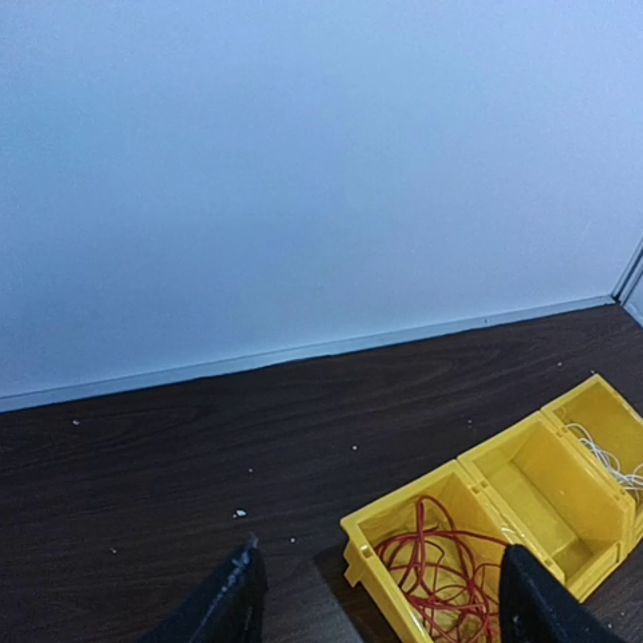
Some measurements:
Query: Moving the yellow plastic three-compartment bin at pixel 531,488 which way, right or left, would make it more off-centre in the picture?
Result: Right
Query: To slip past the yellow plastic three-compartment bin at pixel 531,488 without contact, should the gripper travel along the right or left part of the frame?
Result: Left
